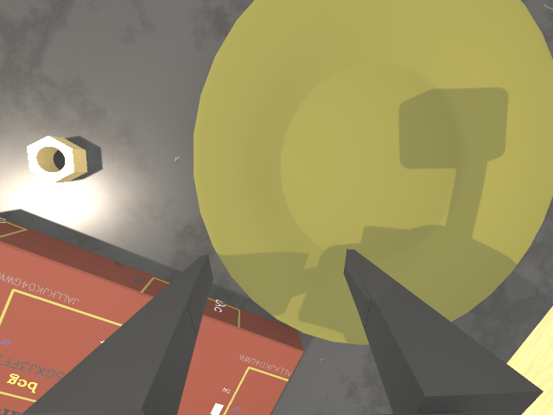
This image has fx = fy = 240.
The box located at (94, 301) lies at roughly 11.7 cm from the camera.
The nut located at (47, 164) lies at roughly 11.8 cm from the camera.
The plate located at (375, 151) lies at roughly 14.1 cm from the camera.
